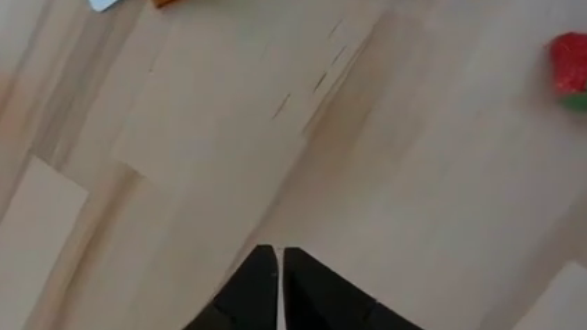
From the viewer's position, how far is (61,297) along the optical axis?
10.17 inches

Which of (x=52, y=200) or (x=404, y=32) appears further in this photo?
(x=52, y=200)

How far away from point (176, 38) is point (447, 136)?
0.149 m

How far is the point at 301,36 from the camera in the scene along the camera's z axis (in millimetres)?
235

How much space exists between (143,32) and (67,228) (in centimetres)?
12.3

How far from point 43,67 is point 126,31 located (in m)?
0.055

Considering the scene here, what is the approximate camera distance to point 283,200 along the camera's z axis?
0.796 ft

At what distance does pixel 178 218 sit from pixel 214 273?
0.038 m

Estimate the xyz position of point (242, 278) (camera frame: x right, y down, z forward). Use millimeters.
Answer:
(-10, 22, 85)

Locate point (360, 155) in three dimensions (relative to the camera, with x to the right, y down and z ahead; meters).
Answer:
(0.033, -0.004, 0.238)

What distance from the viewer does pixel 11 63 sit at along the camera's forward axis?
248mm

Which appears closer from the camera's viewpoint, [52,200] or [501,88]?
[501,88]

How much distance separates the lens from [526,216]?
23.4cm

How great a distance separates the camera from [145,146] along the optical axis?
0.807ft

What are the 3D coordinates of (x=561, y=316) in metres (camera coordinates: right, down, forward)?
(0.133, 0.077, 0.236)

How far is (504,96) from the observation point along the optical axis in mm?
230

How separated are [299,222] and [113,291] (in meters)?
0.120

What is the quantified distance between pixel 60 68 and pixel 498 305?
10.63 inches

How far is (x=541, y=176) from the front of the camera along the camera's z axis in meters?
0.232

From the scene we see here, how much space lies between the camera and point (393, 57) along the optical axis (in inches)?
9.15
